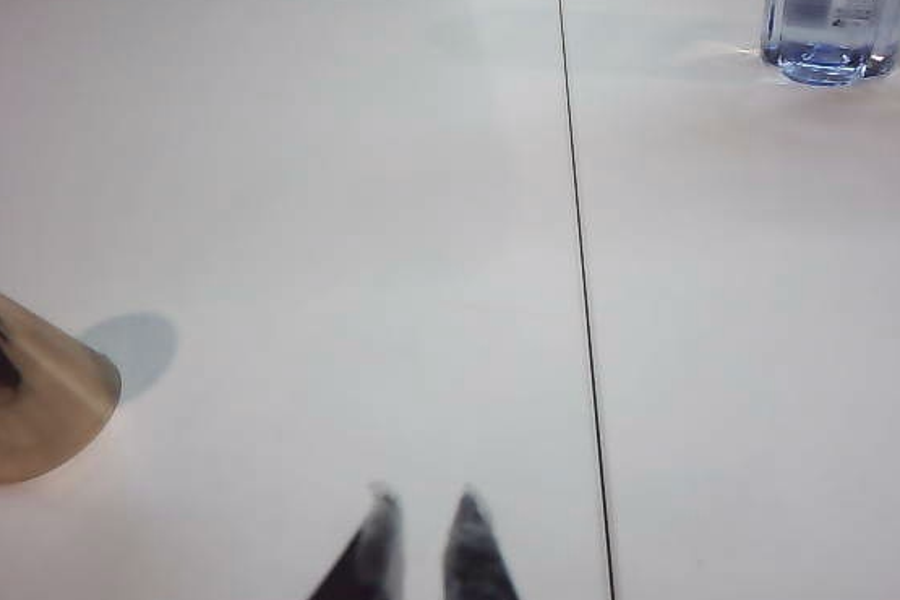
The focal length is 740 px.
Moving straight along its axis, the tool tip reaches the level of the shiny gold metal jigger near (44, 393) after 10.6 cm.
Horizontally, the shiny gold metal jigger near (44, 393) is offset from the gripper to the left.
